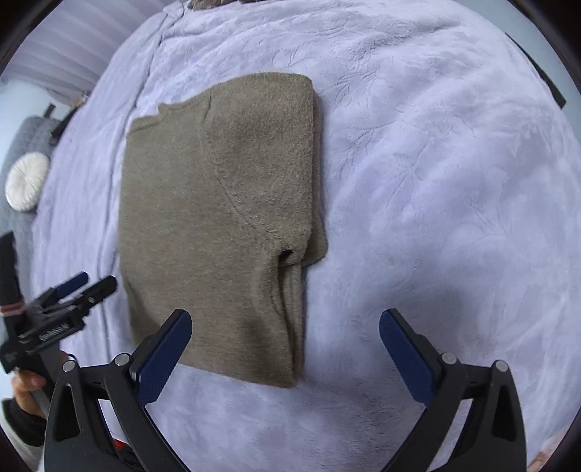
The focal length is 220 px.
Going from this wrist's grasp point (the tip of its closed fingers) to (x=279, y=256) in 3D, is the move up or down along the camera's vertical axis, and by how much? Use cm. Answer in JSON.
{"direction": "up", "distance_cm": 3.0}

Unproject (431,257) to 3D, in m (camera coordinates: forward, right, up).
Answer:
(0.137, 0.103, -0.007)

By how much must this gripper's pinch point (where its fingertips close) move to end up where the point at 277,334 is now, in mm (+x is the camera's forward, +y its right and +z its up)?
(30, -8, -28)

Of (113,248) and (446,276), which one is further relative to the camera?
(113,248)

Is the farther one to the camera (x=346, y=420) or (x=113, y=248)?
(x=113, y=248)

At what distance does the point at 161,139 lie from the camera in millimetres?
217

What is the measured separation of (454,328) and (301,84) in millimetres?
230

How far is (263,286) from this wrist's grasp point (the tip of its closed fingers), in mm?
39

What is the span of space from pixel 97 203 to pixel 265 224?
17.52 inches

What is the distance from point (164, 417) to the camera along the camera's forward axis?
215 mm

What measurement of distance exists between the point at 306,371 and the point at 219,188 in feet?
0.540

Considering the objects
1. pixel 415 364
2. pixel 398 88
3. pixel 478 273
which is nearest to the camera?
pixel 415 364

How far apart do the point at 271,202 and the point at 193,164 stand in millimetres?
96

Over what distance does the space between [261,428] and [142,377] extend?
0.157 metres

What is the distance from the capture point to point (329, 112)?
19.0 cm

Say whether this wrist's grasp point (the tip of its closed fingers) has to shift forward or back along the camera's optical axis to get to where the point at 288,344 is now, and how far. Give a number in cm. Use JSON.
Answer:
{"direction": "forward", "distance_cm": 2.8}

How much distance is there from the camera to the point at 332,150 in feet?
0.601

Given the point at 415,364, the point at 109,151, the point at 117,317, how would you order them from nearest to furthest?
the point at 415,364 → the point at 117,317 → the point at 109,151

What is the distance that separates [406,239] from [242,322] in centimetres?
14.1

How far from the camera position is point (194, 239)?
0.616ft

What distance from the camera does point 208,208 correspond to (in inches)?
7.19

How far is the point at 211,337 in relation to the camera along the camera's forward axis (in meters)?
0.179

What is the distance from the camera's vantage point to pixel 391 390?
0.131 metres

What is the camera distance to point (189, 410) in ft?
0.635

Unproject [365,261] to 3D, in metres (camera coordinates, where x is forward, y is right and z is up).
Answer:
(0.157, 0.057, -0.010)

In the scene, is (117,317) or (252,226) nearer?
(252,226)

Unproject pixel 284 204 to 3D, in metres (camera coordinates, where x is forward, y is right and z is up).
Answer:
(0.159, -0.001, 0.031)
